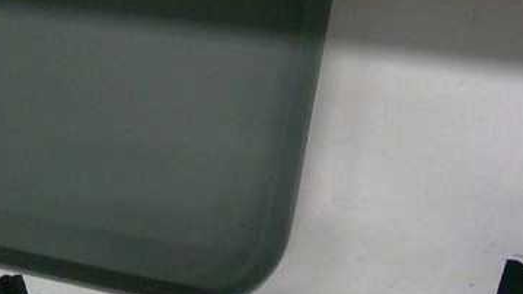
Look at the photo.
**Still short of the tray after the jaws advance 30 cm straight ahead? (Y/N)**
N.

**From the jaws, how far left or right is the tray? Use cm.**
9.3 cm to the left.

